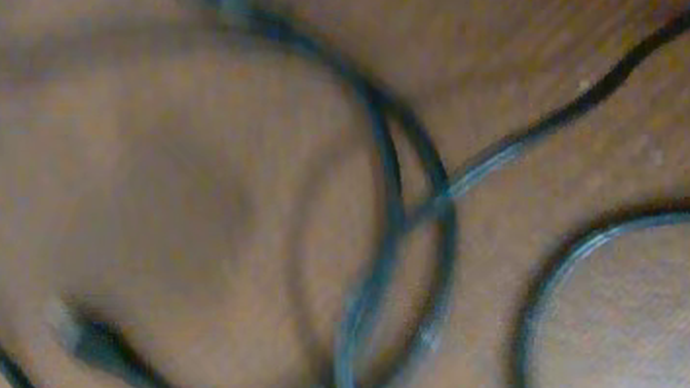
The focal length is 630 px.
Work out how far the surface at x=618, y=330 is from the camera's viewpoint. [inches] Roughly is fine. Around 8 inches.
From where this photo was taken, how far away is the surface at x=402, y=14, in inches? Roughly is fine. Around 9 inches.
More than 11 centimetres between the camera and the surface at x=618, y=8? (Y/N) Y.
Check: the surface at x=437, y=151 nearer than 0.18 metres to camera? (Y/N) N.
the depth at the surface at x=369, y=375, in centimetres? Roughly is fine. Around 21 centimetres.
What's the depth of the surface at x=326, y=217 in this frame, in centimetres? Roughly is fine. Around 22 centimetres.
